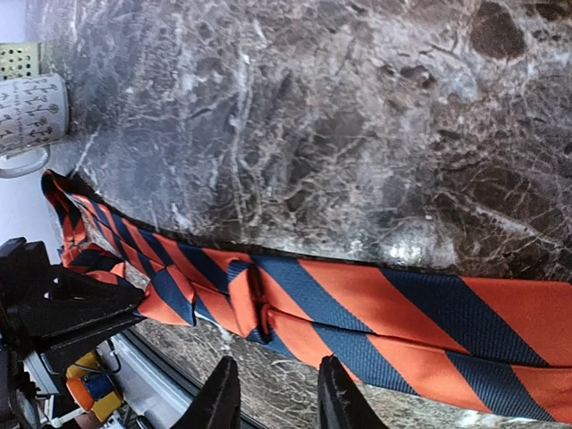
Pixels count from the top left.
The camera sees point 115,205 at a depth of 24.9 cm.
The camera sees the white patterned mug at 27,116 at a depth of 23.6 cm.
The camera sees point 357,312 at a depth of 11.0 cm.
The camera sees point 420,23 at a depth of 7.0 cm.
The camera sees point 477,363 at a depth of 8.2 cm.
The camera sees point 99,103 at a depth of 21.9 cm.
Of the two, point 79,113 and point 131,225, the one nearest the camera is point 131,225.
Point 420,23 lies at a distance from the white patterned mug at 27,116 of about 35.0 cm.
